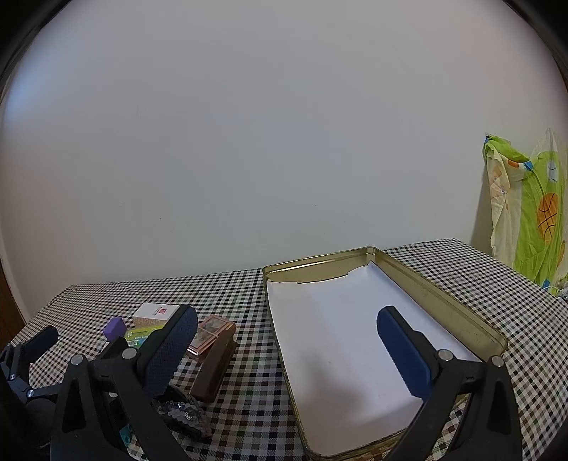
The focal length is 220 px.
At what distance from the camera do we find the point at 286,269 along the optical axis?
0.343m

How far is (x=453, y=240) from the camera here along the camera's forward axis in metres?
0.448

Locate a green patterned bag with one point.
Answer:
[529, 213]

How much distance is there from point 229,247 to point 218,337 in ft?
0.800

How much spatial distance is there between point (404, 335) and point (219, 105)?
451 mm

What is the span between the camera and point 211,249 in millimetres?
446

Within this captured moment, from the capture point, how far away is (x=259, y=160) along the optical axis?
0.395 metres

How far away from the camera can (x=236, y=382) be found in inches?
7.39

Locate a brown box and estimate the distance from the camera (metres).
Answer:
[215,369], 0.180 metres

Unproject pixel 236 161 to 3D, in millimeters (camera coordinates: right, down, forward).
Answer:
(-96, -157, 393)

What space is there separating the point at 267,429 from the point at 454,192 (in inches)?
24.07

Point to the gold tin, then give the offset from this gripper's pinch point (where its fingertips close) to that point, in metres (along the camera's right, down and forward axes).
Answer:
(444,312), offset (0.186, 0.047, 0.070)

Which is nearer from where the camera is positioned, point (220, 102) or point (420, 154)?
point (220, 102)

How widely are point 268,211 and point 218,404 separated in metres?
0.346

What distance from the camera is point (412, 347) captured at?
67mm

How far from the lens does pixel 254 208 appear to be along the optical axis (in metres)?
0.425

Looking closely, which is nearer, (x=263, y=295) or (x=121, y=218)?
(x=263, y=295)

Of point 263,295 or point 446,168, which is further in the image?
point 446,168

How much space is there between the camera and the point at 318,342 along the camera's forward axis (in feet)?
0.757

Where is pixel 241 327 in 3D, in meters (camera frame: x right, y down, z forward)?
(-0.061, 0.115, 0.277)
